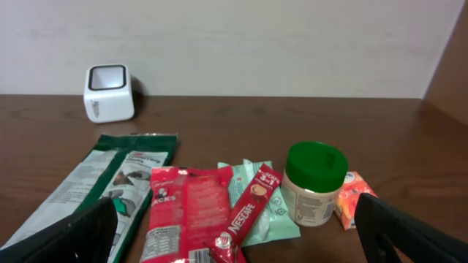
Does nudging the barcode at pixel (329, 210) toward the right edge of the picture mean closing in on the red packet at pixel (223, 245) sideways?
no

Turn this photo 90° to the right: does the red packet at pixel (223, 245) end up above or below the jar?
above

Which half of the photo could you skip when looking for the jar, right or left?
left

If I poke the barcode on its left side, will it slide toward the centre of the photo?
no

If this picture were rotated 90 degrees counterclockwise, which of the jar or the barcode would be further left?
the jar

